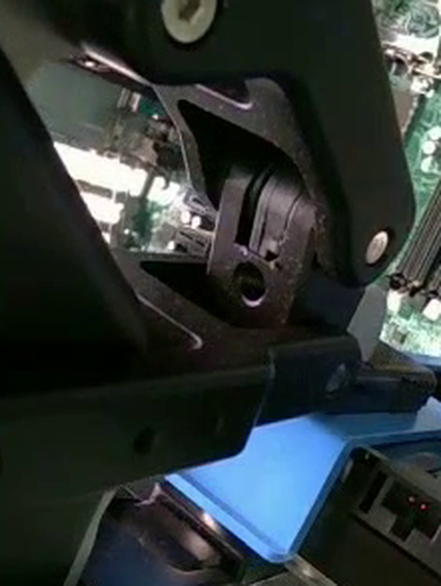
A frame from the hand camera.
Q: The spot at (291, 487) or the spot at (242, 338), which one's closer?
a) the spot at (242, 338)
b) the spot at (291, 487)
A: a
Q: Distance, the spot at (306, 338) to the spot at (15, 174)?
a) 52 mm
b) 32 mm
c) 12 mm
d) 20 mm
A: a
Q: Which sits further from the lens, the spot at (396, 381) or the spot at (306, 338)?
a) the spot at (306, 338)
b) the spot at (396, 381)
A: b
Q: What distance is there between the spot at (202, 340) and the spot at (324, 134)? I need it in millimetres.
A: 28 mm
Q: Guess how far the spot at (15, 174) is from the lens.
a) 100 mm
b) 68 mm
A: b
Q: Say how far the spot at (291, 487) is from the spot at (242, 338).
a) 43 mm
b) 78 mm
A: a
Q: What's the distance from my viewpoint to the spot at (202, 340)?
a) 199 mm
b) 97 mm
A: b
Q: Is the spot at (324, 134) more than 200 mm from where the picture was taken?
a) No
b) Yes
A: a
